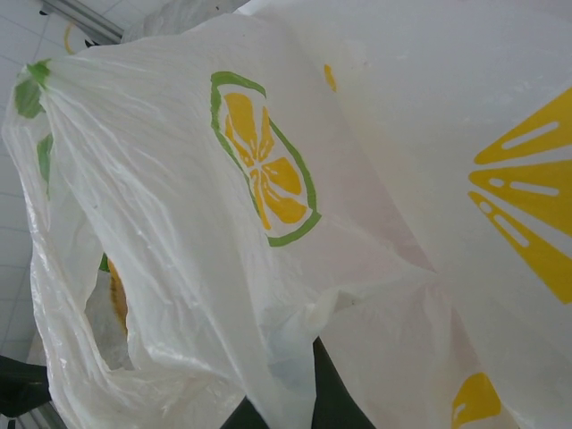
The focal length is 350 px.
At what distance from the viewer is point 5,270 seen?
2.177 ft

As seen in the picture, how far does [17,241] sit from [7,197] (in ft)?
0.283

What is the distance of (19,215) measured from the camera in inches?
26.57

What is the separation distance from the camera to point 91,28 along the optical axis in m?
0.734

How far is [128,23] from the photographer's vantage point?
2.401ft

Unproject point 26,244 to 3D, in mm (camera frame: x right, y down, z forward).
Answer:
(-522, 58, 686)

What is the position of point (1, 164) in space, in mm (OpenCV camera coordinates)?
(-541, -96, 650)

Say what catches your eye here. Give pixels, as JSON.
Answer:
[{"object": "plastic bag", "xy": [268, 179]}]

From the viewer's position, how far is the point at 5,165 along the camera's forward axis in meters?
0.655

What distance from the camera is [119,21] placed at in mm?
734

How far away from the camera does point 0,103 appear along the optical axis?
2.120ft

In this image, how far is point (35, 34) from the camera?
26.74 inches
